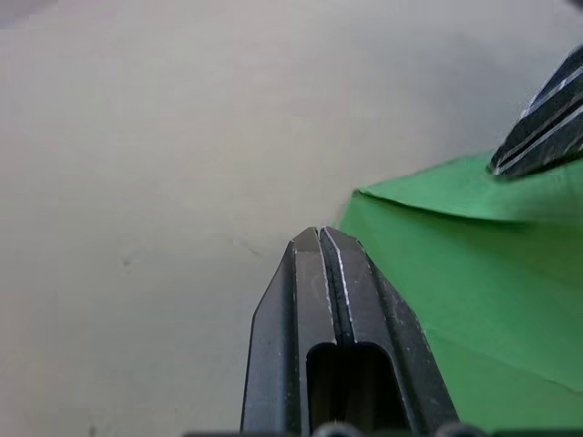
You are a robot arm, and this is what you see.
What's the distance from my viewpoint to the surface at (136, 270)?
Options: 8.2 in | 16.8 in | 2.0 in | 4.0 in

4.0 in

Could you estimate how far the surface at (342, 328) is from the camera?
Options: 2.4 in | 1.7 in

2.4 in

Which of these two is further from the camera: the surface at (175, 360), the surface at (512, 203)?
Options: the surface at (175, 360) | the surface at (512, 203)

the surface at (512, 203)

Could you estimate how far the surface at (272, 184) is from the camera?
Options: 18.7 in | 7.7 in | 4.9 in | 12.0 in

4.9 in

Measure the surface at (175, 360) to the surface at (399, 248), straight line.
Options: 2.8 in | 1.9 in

2.8 in

